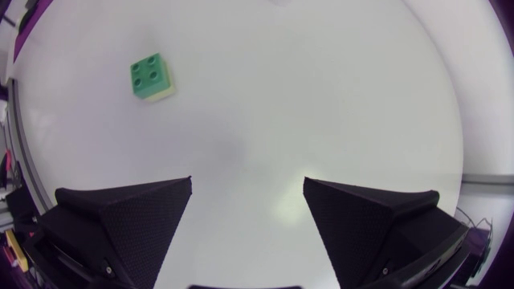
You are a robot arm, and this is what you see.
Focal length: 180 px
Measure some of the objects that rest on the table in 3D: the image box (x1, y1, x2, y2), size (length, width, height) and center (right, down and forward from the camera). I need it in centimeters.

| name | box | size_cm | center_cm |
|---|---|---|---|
| green toy block | [131, 53, 175, 101] | [3.7, 3.5, 4.7] | [-9.7, -6.0, 15.1] |

